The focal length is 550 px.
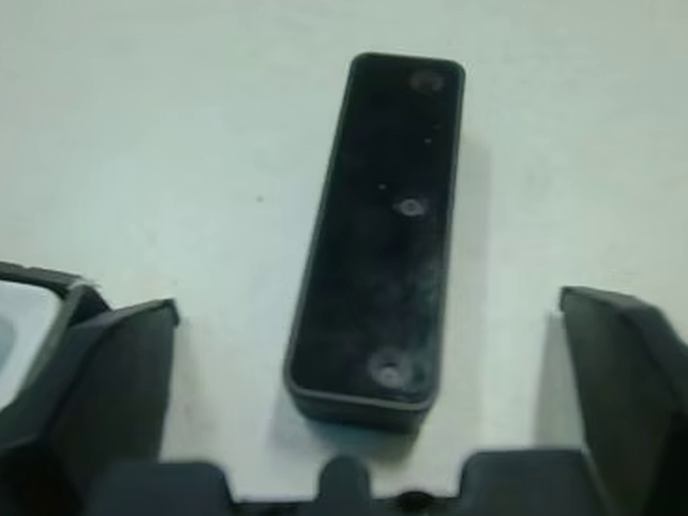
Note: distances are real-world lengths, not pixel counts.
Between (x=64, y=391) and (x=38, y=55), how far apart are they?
0.132 m

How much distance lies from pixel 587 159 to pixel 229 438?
0.112 metres

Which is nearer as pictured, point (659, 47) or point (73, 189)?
point (73, 189)

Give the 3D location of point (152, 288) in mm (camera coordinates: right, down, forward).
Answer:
(-43, 7, 126)

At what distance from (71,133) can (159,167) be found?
0.092 feet

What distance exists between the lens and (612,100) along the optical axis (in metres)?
0.157

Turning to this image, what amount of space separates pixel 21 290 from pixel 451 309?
0.273ft

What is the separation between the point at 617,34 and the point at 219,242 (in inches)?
5.27

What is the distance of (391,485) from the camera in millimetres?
100

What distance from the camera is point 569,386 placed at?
11.0 cm

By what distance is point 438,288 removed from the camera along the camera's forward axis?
0.107 metres

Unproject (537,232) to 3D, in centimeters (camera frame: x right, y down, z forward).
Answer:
(4.6, -0.6, 13.2)

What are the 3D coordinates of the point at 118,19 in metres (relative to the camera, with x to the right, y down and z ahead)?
(-0.068, -0.072, 0.182)

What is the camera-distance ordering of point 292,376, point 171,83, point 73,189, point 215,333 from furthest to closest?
point 171,83 > point 73,189 > point 215,333 > point 292,376

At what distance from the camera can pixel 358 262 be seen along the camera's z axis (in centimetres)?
11.1

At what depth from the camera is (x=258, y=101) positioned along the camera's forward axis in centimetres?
15.9

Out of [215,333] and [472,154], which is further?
[472,154]

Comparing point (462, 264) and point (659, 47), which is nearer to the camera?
point (462, 264)

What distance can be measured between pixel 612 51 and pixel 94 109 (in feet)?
0.485

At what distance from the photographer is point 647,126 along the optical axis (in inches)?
5.96

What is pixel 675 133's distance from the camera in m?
0.150

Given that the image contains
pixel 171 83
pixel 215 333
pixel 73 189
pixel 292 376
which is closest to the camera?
pixel 292 376

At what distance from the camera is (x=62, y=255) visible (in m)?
0.131
